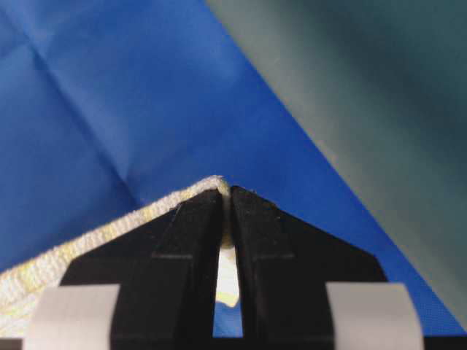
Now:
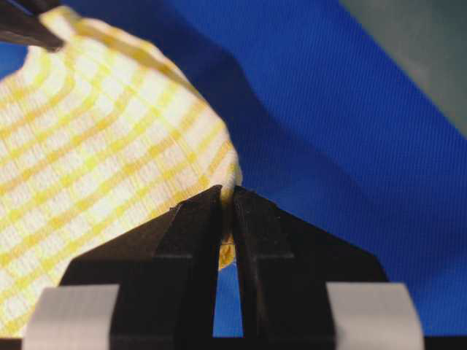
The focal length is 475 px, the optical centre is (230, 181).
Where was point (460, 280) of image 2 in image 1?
hidden
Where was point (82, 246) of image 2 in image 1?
hidden
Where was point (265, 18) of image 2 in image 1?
[225, 116]
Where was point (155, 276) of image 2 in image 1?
on the gripper
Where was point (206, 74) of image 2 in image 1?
[183, 150]
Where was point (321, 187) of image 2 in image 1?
hidden
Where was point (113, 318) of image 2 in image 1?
on the gripper
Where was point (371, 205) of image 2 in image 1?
hidden
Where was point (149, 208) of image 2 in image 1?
hidden
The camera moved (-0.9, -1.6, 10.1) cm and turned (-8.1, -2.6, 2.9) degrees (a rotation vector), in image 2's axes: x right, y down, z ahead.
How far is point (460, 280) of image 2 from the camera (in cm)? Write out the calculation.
In image 1: hidden, so can't triangulate
Estimated depth ≈ 19.6 cm
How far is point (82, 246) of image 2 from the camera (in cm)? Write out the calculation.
In image 1: hidden, so can't triangulate
Estimated depth ≈ 20.4 cm
